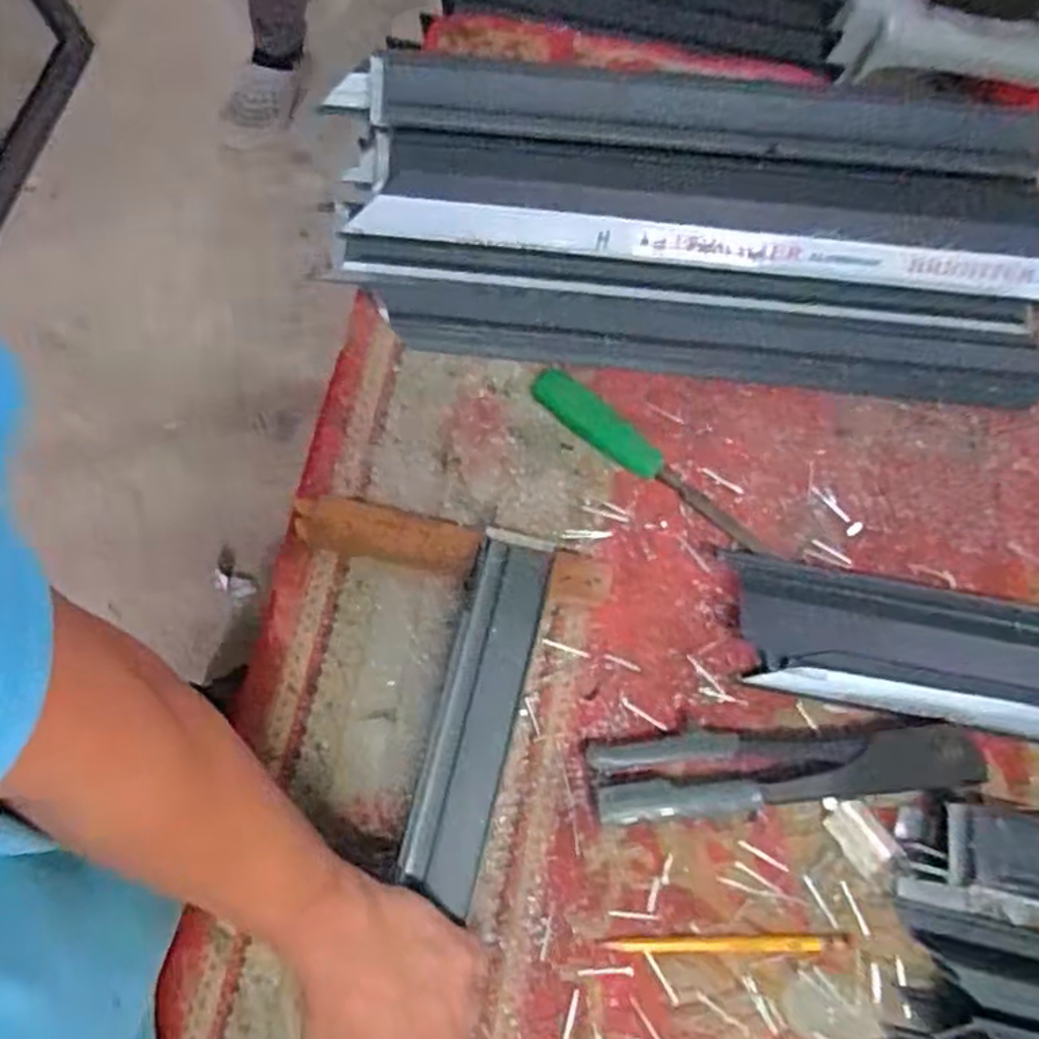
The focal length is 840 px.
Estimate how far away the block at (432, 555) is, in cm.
58.3
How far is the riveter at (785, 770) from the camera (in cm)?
55.2
